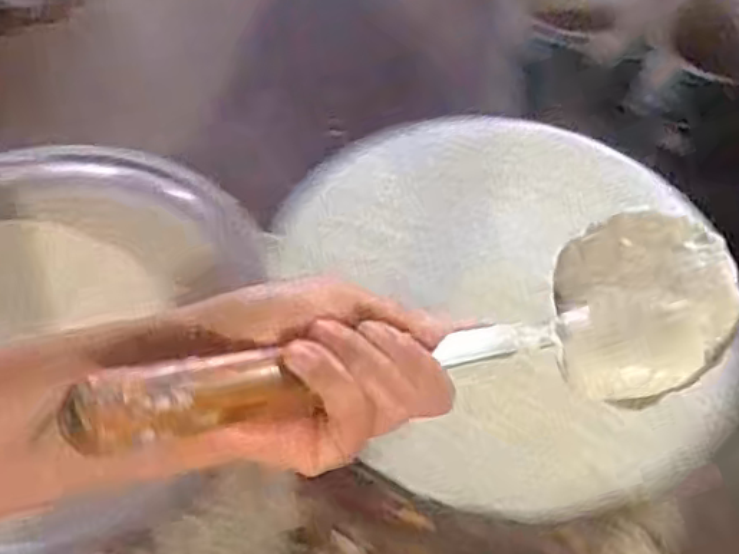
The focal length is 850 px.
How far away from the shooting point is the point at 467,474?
62.1cm

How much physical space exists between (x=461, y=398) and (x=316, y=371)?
1.099 ft

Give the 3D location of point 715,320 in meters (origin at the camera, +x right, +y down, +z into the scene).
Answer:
(0.181, 0.023, 0.442)

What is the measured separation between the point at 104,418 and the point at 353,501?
19.20 inches

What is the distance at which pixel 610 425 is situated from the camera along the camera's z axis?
0.647 m

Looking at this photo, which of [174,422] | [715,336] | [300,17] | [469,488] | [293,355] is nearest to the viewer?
[174,422]

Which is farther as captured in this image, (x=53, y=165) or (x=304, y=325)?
(x=53, y=165)

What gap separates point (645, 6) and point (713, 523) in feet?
4.278

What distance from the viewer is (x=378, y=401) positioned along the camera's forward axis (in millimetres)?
340

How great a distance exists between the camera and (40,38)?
250.4 centimetres

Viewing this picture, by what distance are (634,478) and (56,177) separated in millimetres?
730

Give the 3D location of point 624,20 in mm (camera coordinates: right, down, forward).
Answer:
(561, -563, 1854)

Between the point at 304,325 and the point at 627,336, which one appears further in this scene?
the point at 627,336

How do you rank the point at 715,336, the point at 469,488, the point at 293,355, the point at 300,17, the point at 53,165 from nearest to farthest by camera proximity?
the point at 293,355
the point at 715,336
the point at 469,488
the point at 53,165
the point at 300,17

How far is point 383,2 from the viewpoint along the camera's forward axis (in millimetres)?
2232

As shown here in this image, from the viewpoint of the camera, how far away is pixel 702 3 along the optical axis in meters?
1.766

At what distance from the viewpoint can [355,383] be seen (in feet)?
1.095

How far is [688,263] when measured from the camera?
45.8cm

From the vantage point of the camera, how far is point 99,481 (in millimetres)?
353

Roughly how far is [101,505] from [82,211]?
0.399 meters

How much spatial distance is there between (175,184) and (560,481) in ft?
1.922

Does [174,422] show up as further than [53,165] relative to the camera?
No

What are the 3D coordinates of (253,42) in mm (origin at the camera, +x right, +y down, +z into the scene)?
(-313, -633, 2288)
